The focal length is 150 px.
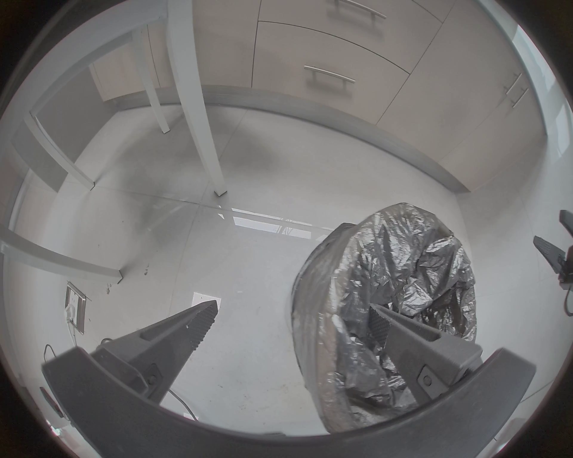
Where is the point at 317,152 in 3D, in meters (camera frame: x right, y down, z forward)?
(0.103, -0.254, 0.482)

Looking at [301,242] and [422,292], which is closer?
[422,292]

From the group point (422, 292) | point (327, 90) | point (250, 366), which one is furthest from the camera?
point (327, 90)

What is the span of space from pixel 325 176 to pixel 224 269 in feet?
1.235

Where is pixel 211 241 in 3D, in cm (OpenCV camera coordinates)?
(-16.4, 3.1, 31.7)

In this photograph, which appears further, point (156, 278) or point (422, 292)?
point (156, 278)

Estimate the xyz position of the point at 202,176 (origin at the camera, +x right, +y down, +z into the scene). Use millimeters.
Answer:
(-224, -139, 371)

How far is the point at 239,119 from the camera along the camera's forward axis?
482mm

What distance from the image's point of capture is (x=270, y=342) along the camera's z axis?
0.870 feet

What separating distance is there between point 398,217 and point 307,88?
1.682ft

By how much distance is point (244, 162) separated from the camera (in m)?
0.410

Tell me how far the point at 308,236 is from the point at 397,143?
1.983 feet

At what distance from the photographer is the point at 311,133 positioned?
0.519 metres

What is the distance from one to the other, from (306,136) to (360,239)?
0.529 metres

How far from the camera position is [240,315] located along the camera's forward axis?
0.903ft

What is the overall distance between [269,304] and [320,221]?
0.233m

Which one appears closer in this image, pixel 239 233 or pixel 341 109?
pixel 239 233

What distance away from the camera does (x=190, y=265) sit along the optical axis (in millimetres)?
289

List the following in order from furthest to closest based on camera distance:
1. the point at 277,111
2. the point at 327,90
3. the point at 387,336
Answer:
the point at 277,111
the point at 327,90
the point at 387,336

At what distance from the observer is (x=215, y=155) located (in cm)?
25.0

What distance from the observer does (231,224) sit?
1.113ft

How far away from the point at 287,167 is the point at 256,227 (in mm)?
208

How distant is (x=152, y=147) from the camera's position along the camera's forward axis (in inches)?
14.68
